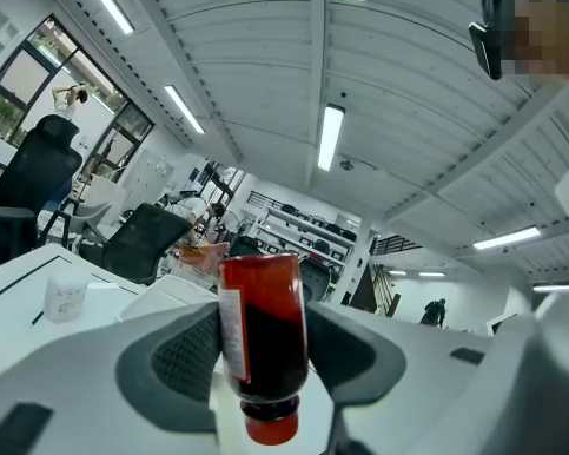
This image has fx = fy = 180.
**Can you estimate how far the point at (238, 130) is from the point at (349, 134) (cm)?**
211.6 centimetres

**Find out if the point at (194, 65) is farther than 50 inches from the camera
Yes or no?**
yes

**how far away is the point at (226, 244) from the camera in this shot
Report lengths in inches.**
107.9 inches

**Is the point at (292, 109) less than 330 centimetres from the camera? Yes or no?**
yes

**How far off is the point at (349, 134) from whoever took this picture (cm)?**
220.1 centimetres

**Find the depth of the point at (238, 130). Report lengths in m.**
3.120 metres

